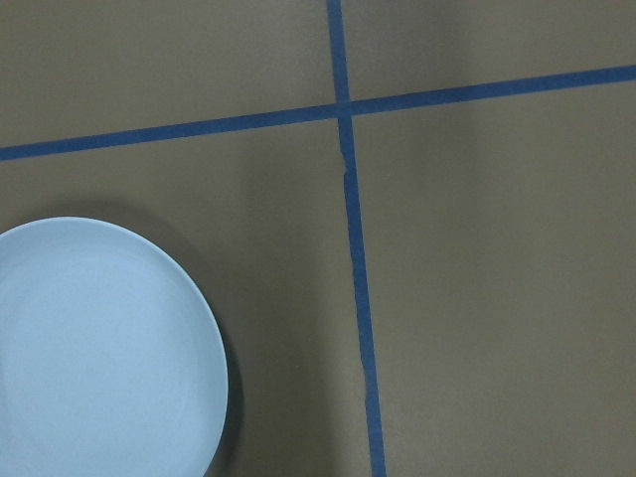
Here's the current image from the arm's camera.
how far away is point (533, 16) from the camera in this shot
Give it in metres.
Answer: 0.310
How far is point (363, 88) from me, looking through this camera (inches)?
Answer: 12.7
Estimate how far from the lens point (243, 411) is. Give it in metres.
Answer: 0.334
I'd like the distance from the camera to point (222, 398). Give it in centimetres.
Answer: 31.2
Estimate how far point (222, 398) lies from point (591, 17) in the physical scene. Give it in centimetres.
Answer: 35.8
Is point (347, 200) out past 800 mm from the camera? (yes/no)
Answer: No
